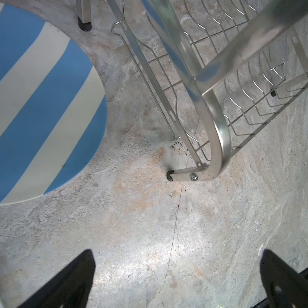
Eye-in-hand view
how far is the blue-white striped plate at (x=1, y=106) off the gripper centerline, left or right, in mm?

187 millimetres to the left

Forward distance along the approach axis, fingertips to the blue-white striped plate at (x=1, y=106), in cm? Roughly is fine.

13 centimetres

